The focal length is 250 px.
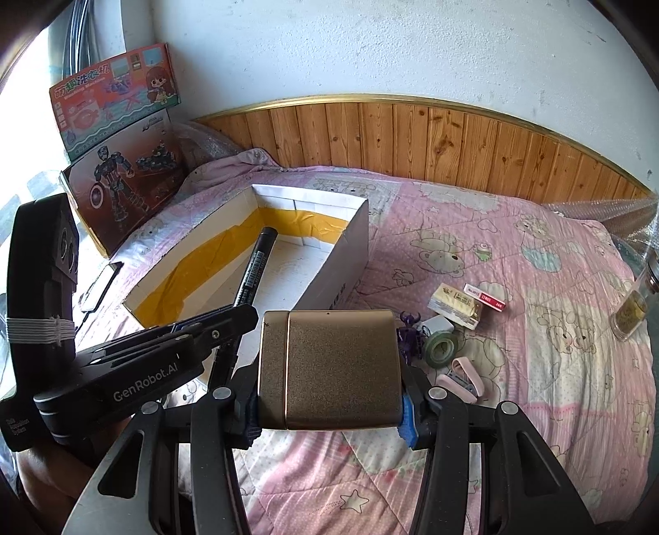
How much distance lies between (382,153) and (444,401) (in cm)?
66.6

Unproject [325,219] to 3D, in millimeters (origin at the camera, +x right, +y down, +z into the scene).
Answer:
(-2, -75, 376)

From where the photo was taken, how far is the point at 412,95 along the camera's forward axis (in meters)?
0.502

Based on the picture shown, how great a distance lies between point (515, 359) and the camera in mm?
253

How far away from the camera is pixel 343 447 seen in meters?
0.229

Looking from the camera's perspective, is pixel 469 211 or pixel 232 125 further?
pixel 232 125

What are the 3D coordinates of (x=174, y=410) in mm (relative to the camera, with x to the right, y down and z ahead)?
(-51, 48, 64)

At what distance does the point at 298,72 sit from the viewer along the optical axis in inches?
21.62

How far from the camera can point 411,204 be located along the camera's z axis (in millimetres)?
498

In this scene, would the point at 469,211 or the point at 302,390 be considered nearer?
the point at 302,390

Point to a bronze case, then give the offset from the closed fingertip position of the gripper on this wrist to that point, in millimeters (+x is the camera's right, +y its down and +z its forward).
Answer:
[334, 371], offset (2, 0, -43)

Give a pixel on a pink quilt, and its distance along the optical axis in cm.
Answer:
(536, 288), 32.7 cm

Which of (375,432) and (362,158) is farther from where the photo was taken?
(362,158)

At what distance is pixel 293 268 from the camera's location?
0.396 meters

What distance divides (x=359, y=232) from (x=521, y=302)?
288 mm

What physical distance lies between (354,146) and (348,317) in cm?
64.9

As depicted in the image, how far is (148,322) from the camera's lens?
290 millimetres

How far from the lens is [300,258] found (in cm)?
41.1

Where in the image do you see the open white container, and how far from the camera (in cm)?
[350, 243], 29.9 cm

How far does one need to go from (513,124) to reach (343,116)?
0.444 m
